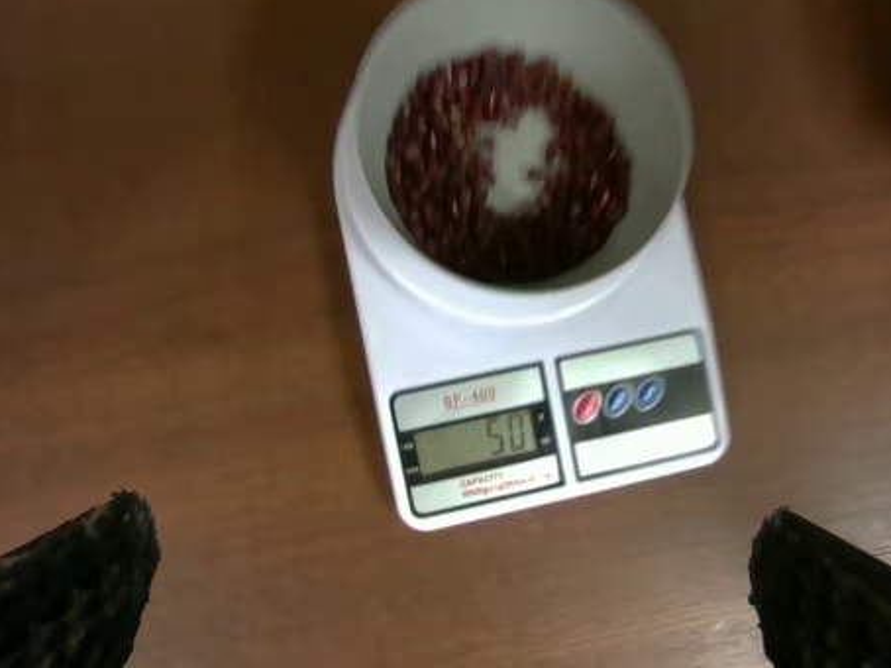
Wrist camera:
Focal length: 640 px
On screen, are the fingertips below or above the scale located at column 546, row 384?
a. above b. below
b
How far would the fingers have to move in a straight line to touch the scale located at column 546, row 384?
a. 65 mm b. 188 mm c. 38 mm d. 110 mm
b
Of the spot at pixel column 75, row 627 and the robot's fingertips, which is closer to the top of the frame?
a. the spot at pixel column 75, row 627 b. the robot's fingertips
b
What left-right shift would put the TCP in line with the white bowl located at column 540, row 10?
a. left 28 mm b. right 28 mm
b
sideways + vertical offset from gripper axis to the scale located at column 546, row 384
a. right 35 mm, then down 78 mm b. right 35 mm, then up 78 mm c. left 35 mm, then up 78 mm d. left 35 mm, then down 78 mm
a
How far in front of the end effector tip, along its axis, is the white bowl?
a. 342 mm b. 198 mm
b
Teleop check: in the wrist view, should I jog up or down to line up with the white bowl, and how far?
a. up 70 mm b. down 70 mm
a
